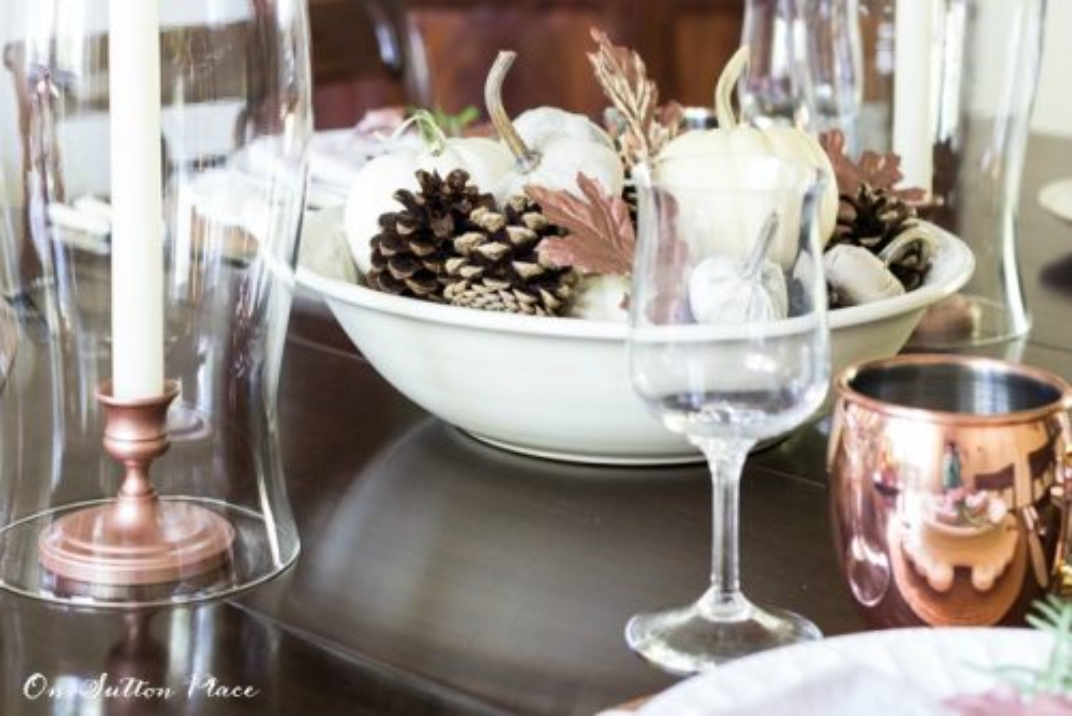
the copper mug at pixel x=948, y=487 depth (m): 1.20
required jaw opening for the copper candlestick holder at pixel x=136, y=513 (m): 0.07
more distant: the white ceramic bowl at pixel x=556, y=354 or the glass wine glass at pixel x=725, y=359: white ceramic bowl
